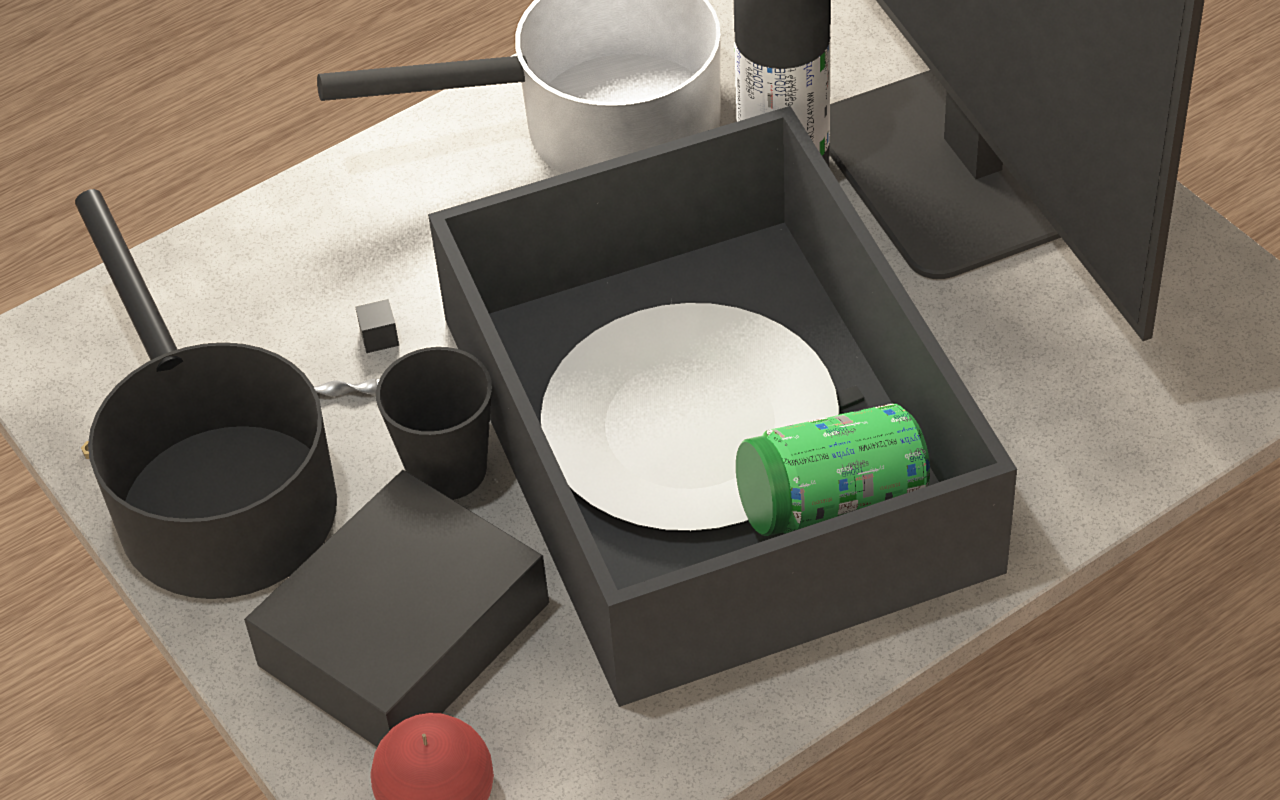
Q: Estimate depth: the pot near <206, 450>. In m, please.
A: Approx. 1.92 m.
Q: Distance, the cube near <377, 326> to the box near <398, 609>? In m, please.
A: Approx. 0.30 m.
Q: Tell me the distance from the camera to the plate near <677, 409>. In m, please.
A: Approx. 1.92 m.
